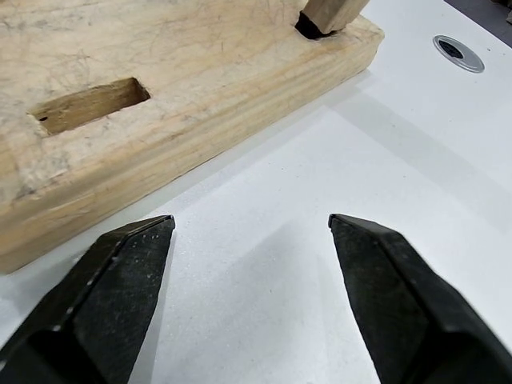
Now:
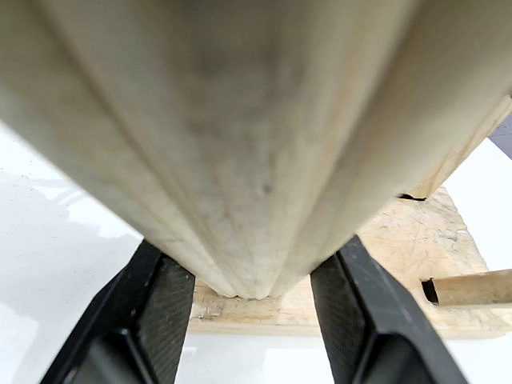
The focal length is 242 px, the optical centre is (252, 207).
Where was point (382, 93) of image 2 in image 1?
out of view
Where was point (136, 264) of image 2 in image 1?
on the gripper
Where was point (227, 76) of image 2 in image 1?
out of view
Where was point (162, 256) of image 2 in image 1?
on the gripper
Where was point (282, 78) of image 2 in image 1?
out of view
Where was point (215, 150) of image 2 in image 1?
out of view
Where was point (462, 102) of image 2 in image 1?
out of view
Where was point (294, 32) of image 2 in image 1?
out of view
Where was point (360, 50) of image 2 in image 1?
out of view
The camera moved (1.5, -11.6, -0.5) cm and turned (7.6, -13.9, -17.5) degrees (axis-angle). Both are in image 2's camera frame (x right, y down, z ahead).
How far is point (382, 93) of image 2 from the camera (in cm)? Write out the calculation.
Match in image 1: out of view, so can't triangulate
Depth: about 4.9 cm
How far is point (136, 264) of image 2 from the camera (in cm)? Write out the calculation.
Match in image 1: it moves with the camera, so can't triangulate
Depth: about 6.3 cm
